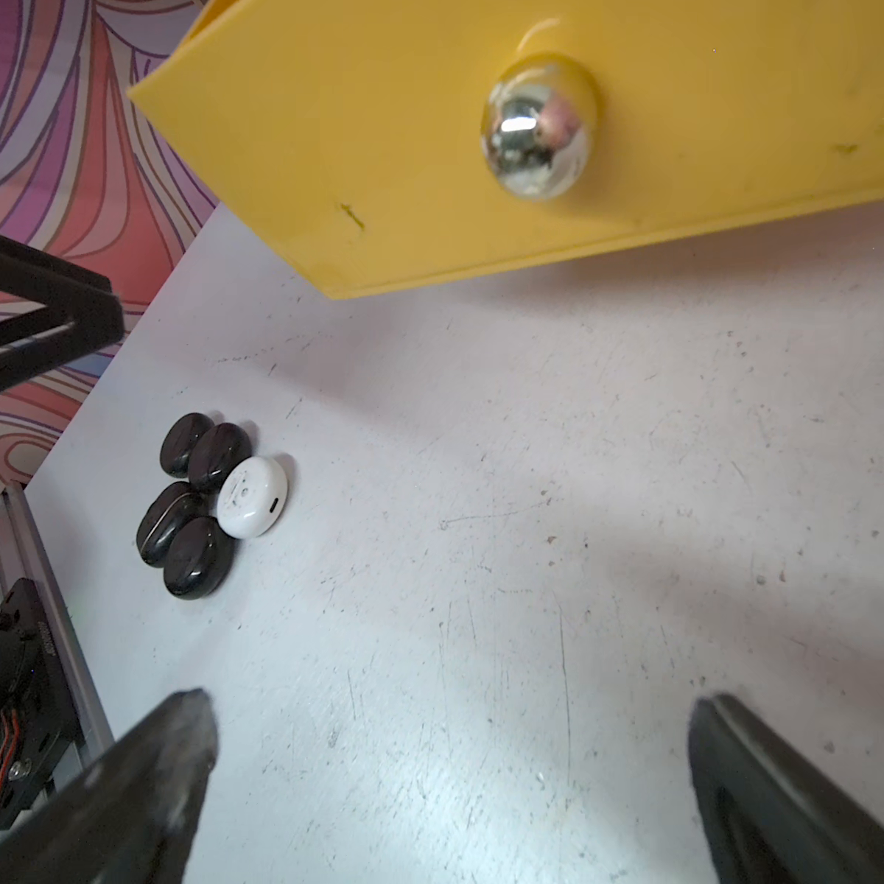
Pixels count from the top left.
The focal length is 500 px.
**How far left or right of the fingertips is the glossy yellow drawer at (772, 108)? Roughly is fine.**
Right by 55 millimetres

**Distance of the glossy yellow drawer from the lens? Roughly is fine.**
~89 millimetres

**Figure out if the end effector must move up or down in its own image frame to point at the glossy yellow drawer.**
Up

